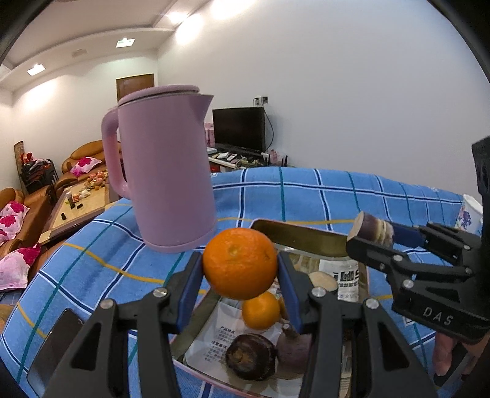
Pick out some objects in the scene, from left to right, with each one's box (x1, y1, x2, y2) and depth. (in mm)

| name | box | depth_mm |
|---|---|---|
| pink floral pillow | [70, 157, 102, 177] | 2241 |
| pink electric kettle | [102, 85, 217, 253] | 195 |
| brown wooden door | [116, 74, 155, 101] | 2764 |
| black flat-screen television | [213, 107, 266, 152] | 1743 |

